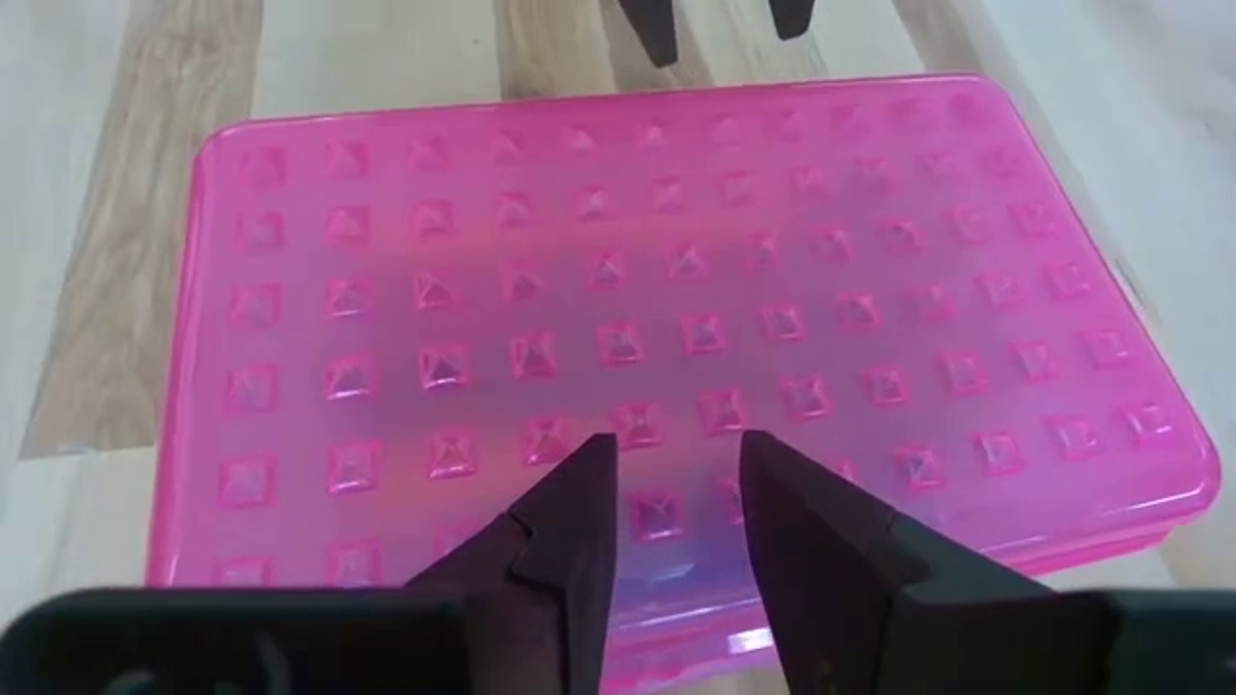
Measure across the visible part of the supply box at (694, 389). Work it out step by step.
Actual span ≈ 20.3 cm
Endpoints: (164, 426), (1160, 358)
Span in pixels = sqrt((1160 - 164)^2 + (426 - 358)^2) = 998 px
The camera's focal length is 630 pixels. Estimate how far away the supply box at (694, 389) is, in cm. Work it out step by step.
Depth = focal length * actual span / span in pixels = 630 * 20.3 / 998 = 12.8 cm
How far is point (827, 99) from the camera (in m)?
0.16
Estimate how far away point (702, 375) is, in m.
0.13
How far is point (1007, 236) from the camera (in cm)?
14.6
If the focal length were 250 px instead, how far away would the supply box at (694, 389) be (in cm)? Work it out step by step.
Depth = focal length * actual span / span in pixels = 250 * 20.3 / 998 = 5.1 cm
